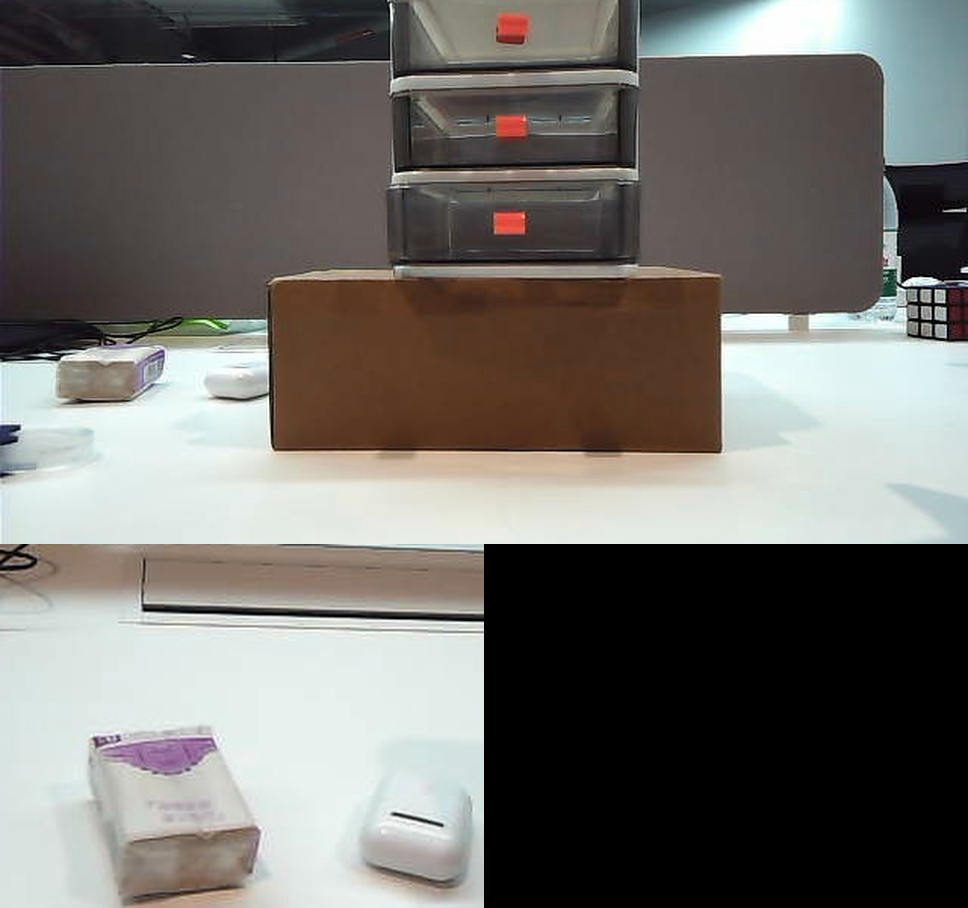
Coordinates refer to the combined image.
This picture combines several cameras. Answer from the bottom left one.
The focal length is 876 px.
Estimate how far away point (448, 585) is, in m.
0.631
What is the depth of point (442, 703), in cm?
47.8
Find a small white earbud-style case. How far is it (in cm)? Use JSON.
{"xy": [418, 825], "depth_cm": 34.1}
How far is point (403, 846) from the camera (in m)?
0.338
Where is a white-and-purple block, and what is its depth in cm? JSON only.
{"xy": [169, 808], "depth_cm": 32.5}
